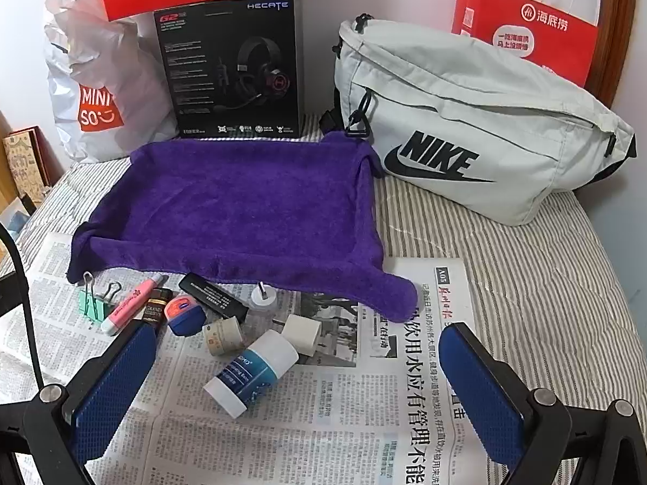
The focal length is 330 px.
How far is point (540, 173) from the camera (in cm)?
30.0
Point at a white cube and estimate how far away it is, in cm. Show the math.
Position in the image: (302, 333)
Opposite edges: (282, 329), (317, 339)
Apparent size = √((317 − 282)² + (339 − 329)²) = 36 px
True size ≈ 3.0 cm
Depth = focal length × true size ÷ apparent size = 330 × 3.0 ÷ 36 = 27.5 cm
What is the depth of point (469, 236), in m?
0.364
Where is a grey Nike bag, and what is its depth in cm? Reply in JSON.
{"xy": [481, 131], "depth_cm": 32.6}
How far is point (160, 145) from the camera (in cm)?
47.0
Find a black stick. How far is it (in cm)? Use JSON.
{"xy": [213, 296], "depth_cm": 30.9}
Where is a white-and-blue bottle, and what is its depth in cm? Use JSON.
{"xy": [253, 371], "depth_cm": 23.3}
